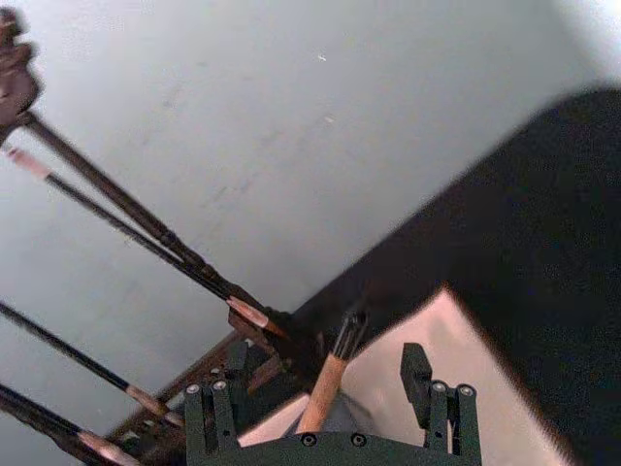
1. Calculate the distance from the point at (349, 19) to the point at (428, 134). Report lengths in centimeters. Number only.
14.8
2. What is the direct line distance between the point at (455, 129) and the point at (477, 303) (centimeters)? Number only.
21.7
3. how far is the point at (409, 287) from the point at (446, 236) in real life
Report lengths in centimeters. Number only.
6.6
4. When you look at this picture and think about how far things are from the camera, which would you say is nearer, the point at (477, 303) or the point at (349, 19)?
point at (477, 303)
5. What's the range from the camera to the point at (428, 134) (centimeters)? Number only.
43.2
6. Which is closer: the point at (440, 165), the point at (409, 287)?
point at (409, 287)
